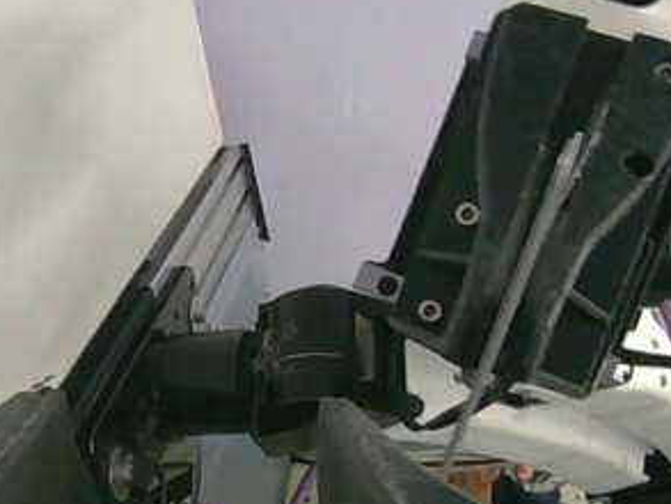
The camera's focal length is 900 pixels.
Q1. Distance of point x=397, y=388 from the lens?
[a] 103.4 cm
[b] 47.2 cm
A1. [b]

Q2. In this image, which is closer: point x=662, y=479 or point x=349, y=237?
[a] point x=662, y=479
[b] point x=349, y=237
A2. [a]

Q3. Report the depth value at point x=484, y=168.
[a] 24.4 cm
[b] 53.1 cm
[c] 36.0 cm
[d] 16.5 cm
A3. [a]

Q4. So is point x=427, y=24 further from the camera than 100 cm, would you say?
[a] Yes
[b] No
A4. [b]

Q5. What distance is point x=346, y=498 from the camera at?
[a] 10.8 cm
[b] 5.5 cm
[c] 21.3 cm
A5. [a]

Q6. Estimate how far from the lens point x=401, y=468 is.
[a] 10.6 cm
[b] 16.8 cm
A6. [a]

